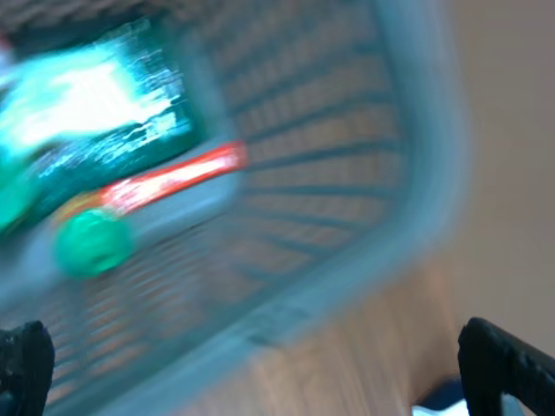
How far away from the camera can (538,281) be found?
21.54 inches

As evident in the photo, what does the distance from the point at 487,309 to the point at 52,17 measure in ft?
2.367

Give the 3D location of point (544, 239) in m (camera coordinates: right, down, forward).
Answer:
(0.363, 0.043, 0.520)

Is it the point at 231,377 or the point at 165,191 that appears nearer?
the point at 165,191

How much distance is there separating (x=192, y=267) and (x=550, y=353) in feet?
1.796

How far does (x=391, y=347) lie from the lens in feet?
1.958

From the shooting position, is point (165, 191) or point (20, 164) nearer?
point (20, 164)

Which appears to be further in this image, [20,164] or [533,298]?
[533,298]

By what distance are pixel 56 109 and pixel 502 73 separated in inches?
20.25

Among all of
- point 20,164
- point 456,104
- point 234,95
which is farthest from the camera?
point 456,104

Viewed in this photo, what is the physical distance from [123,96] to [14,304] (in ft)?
0.691

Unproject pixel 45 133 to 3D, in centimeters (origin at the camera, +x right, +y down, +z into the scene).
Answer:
(-20.4, -6.6, 32.1)

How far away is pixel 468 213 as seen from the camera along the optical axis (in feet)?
1.966

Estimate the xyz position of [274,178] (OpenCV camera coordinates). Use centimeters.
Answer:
(-0.4, -3.7, 47.1)

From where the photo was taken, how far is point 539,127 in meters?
0.473

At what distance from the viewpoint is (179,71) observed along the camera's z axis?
0.392 metres

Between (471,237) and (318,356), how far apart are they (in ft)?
1.023

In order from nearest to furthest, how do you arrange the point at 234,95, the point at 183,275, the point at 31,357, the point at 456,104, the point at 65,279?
the point at 31,357
the point at 65,279
the point at 234,95
the point at 183,275
the point at 456,104

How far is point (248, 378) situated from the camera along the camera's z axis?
0.477m

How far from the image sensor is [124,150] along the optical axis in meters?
0.361

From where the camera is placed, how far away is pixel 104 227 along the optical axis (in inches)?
14.05

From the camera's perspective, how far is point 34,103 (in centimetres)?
31.4

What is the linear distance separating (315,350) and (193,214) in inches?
10.62
